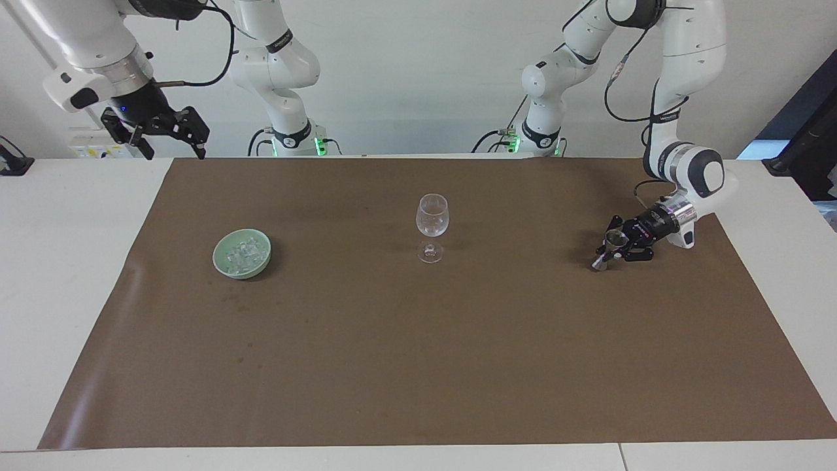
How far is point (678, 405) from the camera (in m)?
0.83
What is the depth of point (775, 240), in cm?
110.2
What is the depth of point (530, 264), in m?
1.03
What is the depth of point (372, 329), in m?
0.92
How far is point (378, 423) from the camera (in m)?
0.81
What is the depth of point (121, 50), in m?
0.53
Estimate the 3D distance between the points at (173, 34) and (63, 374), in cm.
126.7
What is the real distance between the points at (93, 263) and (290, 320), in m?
0.54
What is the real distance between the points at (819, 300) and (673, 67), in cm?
71.0
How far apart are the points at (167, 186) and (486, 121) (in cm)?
135.9
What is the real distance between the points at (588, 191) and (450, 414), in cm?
74.5
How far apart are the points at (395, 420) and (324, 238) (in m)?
0.49
